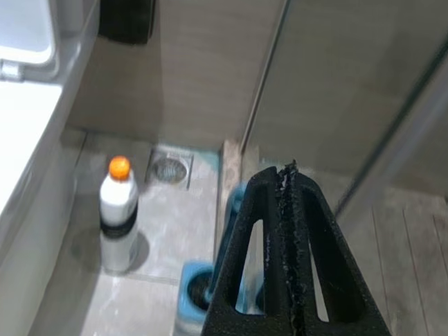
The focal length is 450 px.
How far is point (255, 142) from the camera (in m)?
0.971
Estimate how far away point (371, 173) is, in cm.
35.3
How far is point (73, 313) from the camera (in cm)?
79.4
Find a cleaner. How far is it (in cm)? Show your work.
Pixel: (120, 184)
Endpoints: (100, 214), (136, 214)
Span in the image = 136 − 100 = 36 px
True span ≈ 5.9 cm
Distance = focal length × true span ÷ span in the image = 450 × 5.9 ÷ 36 = 73.8 cm
